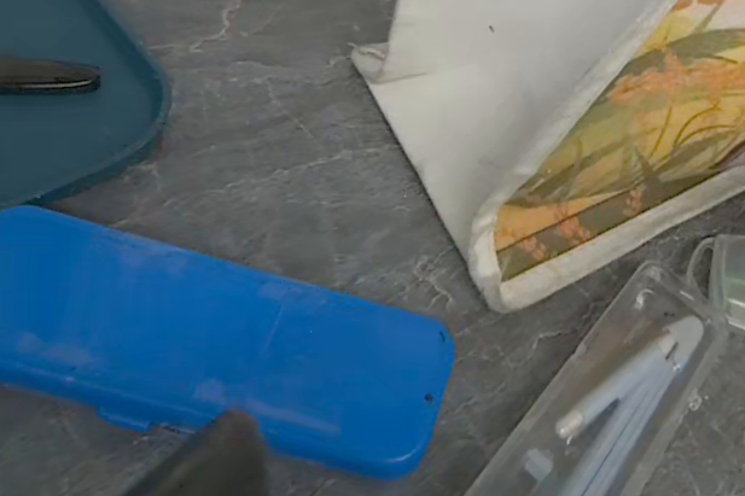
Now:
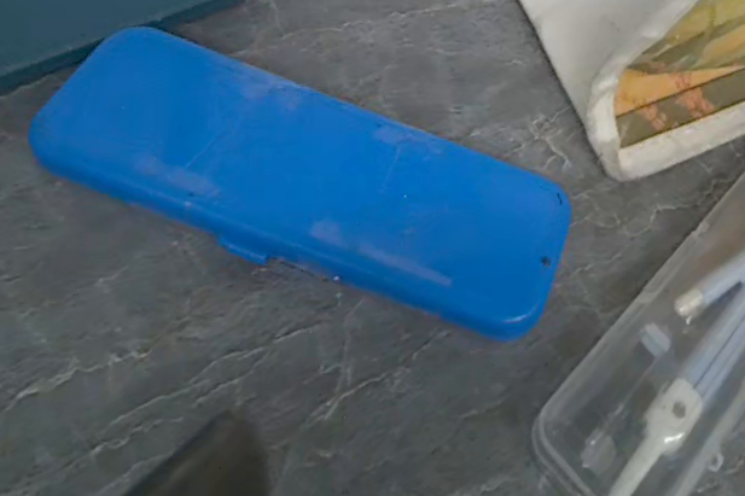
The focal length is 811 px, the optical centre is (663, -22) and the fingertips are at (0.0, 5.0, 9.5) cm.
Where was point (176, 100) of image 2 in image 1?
[55, 276]
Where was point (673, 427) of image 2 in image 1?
out of view
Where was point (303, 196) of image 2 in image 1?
[187, 359]
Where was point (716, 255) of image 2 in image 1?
[593, 375]
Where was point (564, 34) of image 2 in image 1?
[445, 176]
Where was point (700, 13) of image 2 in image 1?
[568, 148]
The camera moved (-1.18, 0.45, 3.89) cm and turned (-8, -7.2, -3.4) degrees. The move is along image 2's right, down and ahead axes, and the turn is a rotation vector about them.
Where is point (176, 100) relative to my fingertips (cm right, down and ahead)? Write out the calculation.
Match in image 1: (55, 276)
Lens distortion: small
With the camera's turn undone = (55, 276) rotated by (8, 7.2, 3.4) degrees = (208, 106)
Parallax in x = 208 − 176 = 32 px
Pixels from centre = 208 − 663 = -455 px
Depth = (focal length × move right − pixels from centre × move ahead) ÷ parallax = (811 × (-1.18) − (-455) × 3.89) ÷ 32 = (-956.98 − (-1769.95)) ÷ 32 = 812.97 ÷ 32 = 25.4 cm
Right of the camera ≈ -15.2 cm
Down from the camera ≈ 3.6 cm
Offset = (right, down, depth) − fingertips = (-15.2, 3.6, 25.4) − (0.0, 5.0, 9.5) = (-15.2, -1.4, 15.9) cm
Between the fingers? no
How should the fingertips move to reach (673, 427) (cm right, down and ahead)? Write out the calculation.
Match in image 1: out of view, so can't triangulate
Depth by eye ≈ 24.2 cm
Right of the camera ≈ 0.3 cm
Down from the camera ≈ 12.6 cm
Offset = (right, down, depth) − fingertips = (0.3, 12.6, 24.2) − (0.0, 5.0, 9.5) = (0.3, 7.6, 14.7) cm
Between the fingers? no
